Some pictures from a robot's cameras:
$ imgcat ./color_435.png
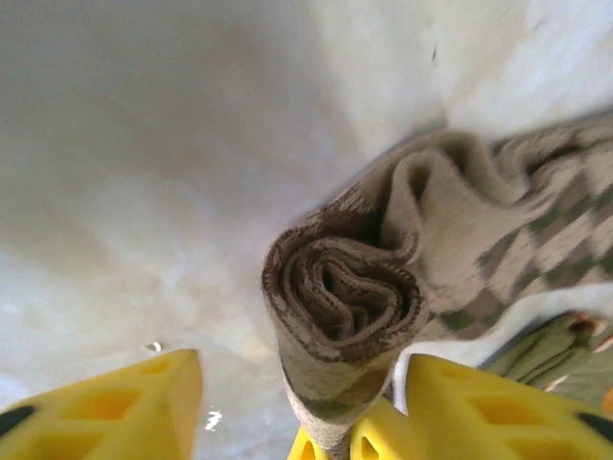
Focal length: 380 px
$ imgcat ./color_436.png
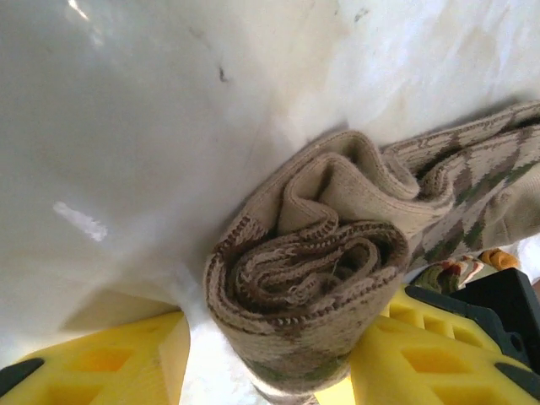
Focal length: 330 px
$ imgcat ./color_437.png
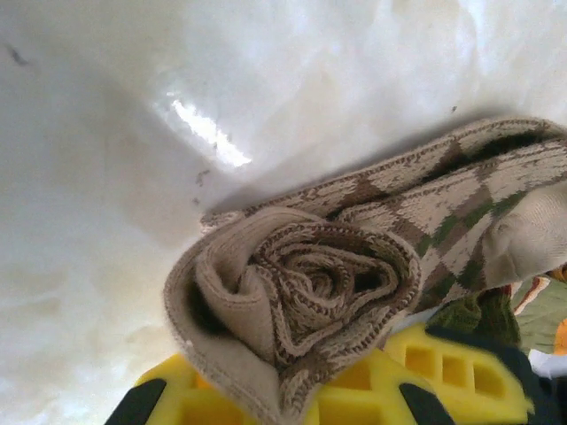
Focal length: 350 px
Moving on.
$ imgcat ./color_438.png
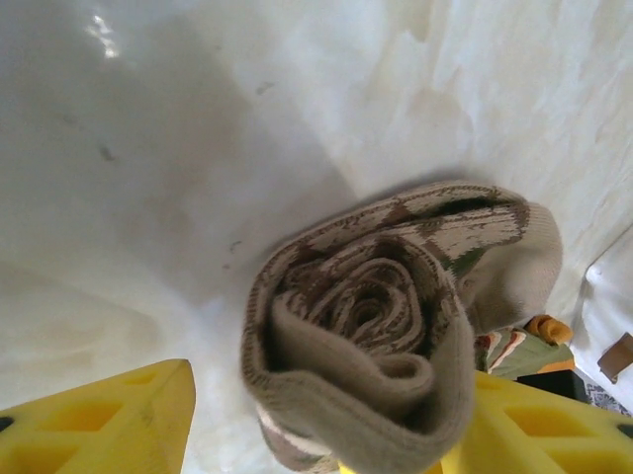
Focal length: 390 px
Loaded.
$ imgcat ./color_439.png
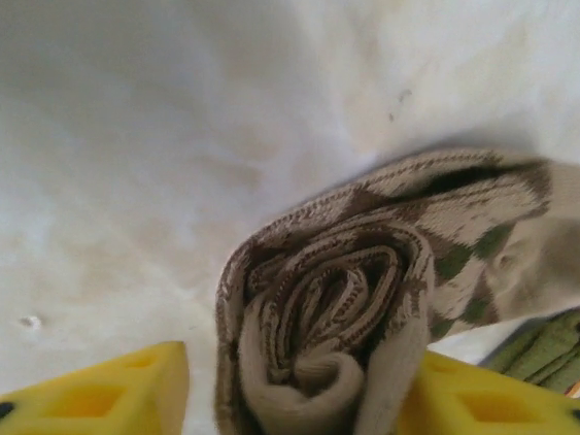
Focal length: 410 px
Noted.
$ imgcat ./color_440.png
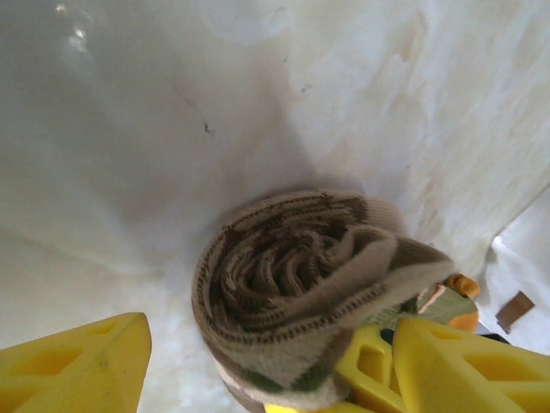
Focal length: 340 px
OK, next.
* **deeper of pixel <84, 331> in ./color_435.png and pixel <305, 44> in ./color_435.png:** pixel <84, 331> in ./color_435.png
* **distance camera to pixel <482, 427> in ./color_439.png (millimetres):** 60
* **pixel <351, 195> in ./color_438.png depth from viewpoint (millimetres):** 107
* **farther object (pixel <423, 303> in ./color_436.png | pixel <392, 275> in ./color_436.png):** pixel <423, 303> in ./color_436.png
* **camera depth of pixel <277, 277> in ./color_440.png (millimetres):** 110
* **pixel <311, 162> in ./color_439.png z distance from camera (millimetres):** 100
